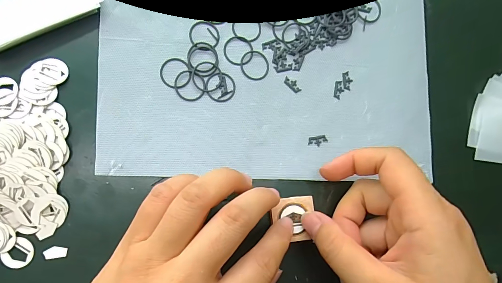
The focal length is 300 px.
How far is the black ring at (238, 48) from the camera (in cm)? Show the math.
Endpoints: (223, 49), (253, 49)
Physical size: about 2.0 cm
Size in the image = 253 - 223 = 30 px
Depth = focal length * physical size / size in the image = 300 * 2.0 / 30 = 20.0 cm
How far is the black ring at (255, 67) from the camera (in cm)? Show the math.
Endpoints: (254, 50), (254, 80)
Physical size: about 2.1 cm
Size in the image = 80 - 50 = 30 px
Depth = focal length * physical size / size in the image = 300 * 2.1 / 30 = 21.0 cm
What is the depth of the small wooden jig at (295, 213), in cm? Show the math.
Endpoints: (293, 196), (293, 242)
Physical size: about 3.0 cm
Size in the image = 242 - 196 = 46 px
Depth = focal length * physical size / size in the image = 300 * 3.0 / 46 = 19.6 cm
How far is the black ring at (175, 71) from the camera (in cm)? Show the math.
Endpoints: (159, 72), (191, 72)
Physical size: about 2.1 cm
Size in the image = 191 - 159 = 32 px
Depth = focal length * physical size / size in the image = 300 * 2.1 / 32 = 19.7 cm
